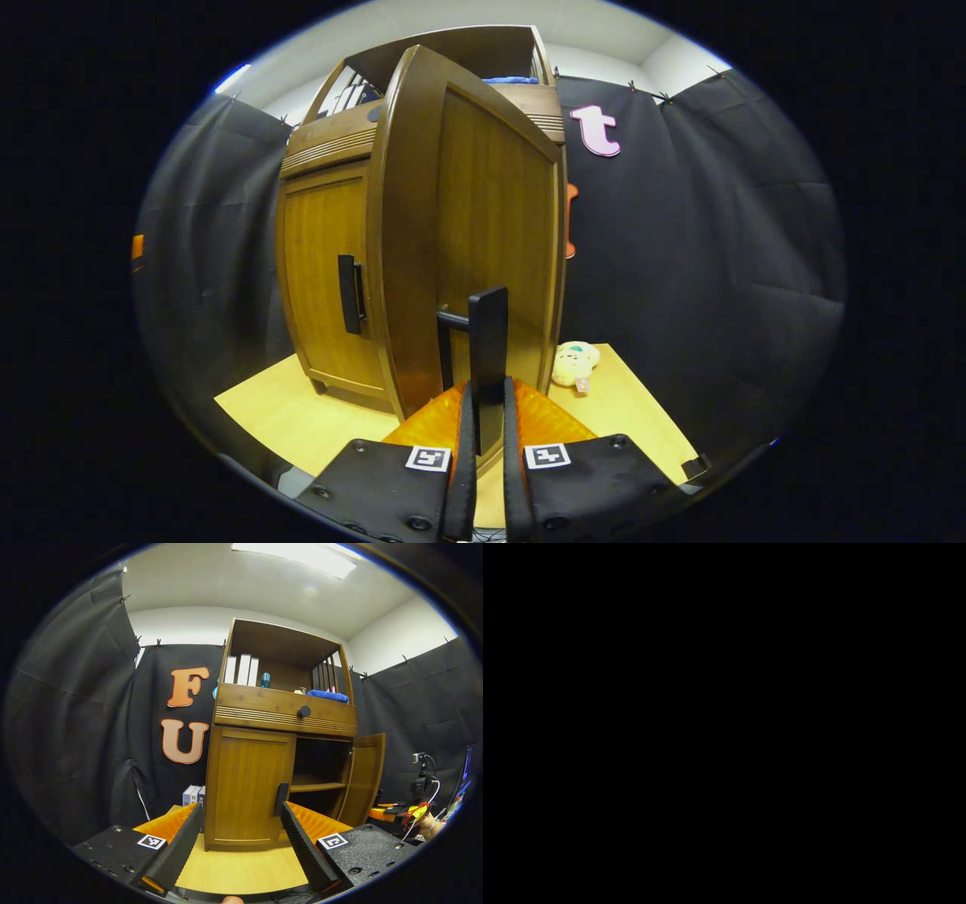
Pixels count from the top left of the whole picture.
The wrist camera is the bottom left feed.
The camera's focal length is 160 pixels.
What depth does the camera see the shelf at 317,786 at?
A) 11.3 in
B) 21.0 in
B
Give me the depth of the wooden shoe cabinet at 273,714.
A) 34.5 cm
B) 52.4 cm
B
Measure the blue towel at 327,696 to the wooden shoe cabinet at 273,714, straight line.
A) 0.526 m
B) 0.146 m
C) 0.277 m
C
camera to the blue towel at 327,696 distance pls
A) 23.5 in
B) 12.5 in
A
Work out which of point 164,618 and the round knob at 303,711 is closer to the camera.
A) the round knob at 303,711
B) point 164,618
A
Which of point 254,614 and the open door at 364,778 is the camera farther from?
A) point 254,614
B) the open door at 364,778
A
